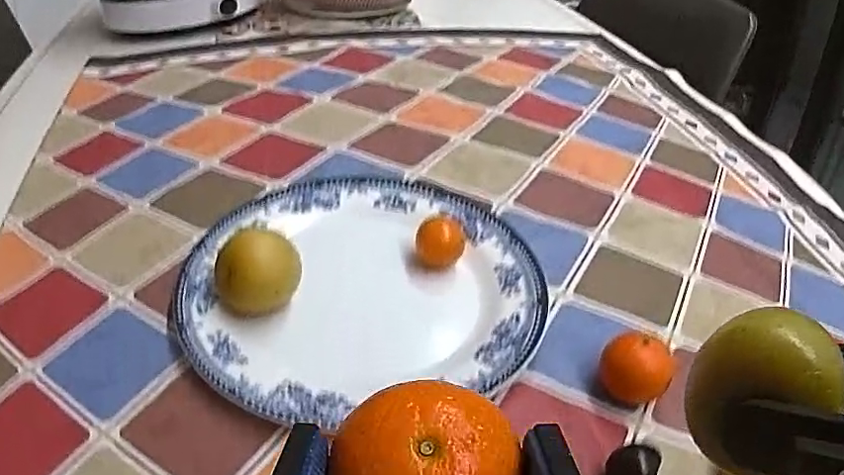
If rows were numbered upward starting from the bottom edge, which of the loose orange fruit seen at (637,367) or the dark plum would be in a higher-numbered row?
the loose orange fruit
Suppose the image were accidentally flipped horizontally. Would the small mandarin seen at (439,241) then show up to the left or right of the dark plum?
right
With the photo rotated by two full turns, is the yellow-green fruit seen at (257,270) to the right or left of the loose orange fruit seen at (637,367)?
left
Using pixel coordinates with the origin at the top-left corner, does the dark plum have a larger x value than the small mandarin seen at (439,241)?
yes
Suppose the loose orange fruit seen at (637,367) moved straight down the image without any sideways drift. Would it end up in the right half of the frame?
yes
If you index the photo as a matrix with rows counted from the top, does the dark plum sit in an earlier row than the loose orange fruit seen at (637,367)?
no
